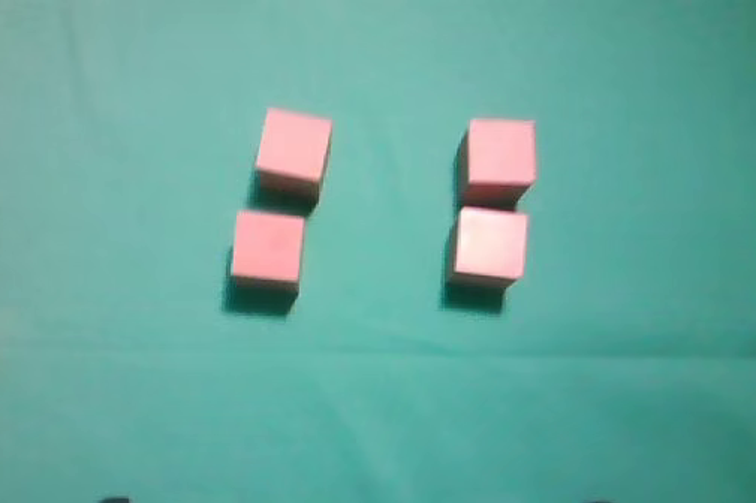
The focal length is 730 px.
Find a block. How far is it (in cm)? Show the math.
Location: (497, 160)
Endpoints: (460, 162), (535, 162)
Size in pixels = 535 - 460 = 75 px
True size ≈ 3.5 cm
Distance from the camera = focal length × true size / size in pixels = 730 × 3.5 / 75 = 34.1 cm
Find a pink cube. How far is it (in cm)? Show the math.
Location: (294, 145)
Endpoints: (285, 191), (301, 114)
Size in pixels = √((301 - 285)² + (191 - 114)²) = 79 px
True size ≈ 3.6 cm
Distance from the camera = focal length × true size / size in pixels = 730 × 3.6 / 79 = 33.3 cm
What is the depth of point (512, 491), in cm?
34.6
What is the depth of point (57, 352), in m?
0.35
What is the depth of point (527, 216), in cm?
37.0
